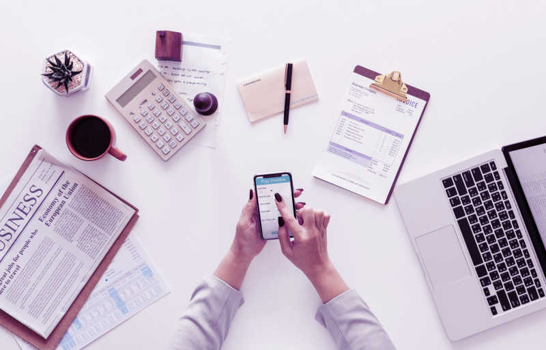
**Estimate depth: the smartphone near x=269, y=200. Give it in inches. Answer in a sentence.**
The camera sees the smartphone near x=269, y=200 at a depth of 38.0 inches.

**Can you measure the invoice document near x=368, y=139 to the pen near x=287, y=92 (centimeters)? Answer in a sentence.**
The pen near x=287, y=92 lies at a distance from the invoice document near x=368, y=139 of about 19.4 centimeters.

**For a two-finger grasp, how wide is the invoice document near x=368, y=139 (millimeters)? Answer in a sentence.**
The real-world width of the invoice document near x=368, y=139 is close to 153 millimeters.

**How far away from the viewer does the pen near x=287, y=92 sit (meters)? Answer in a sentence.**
The range from the camera to the pen near x=287, y=92 is 1.011 meters.

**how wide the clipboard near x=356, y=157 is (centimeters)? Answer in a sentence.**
The clipboard near x=356, y=157 is approximately 15.2 centimeters in width.

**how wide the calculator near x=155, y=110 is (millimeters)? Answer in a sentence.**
From the image, the width of the calculator near x=155, y=110 is estimated at 111 millimeters.

